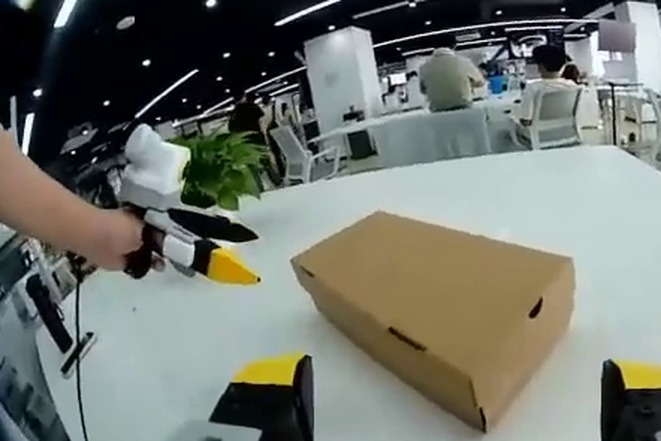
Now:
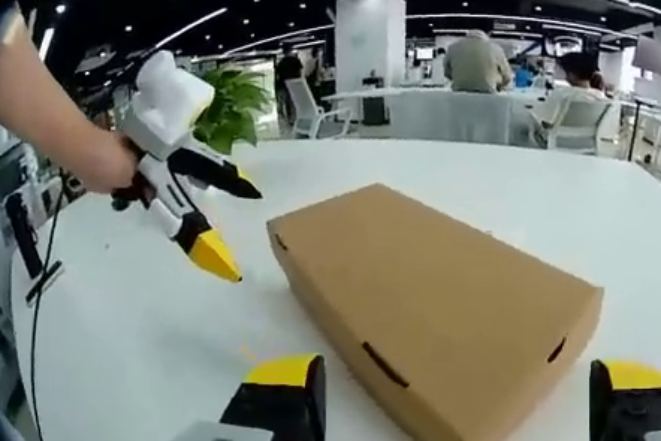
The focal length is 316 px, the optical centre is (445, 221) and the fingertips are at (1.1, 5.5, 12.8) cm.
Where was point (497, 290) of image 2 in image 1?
[486, 274]
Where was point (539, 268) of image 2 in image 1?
[520, 252]
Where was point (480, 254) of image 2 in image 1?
[472, 251]
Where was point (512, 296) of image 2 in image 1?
[498, 276]
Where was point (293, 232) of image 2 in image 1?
[315, 261]
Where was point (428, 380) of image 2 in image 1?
[441, 342]
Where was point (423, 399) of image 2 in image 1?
[438, 356]
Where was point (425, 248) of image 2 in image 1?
[426, 254]
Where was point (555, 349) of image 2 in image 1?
[534, 306]
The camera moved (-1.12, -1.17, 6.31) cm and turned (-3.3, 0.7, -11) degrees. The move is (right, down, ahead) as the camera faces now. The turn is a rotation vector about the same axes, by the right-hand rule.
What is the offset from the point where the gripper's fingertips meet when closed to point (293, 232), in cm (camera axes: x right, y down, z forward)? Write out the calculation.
In image 1: (315, 261)
Lens distortion: too large to triangulate
Estimated depth: about 28.3 cm
Right of the camera: about -14.8 cm
Down from the camera: about 1.0 cm
From the fingertips = (right, down, depth) - fingertips = (-14.8, 1.0, 28.3) - (1.1, 5.5, 12.8) = (-15.9, -4.5, 15.5) cm
Between the fingers? no
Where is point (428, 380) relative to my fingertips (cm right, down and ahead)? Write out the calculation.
In image 1: (441, 342)
Lens distortion: too large to triangulate
Estimated depth: about 14.7 cm
Right of the camera: about -0.9 cm
Down from the camera: about 8.1 cm
From the fingertips = (right, down, depth) - fingertips = (-0.9, 8.1, 14.7) - (1.1, 5.5, 12.8) = (-2.0, 2.6, 1.9) cm
Between the fingers? no
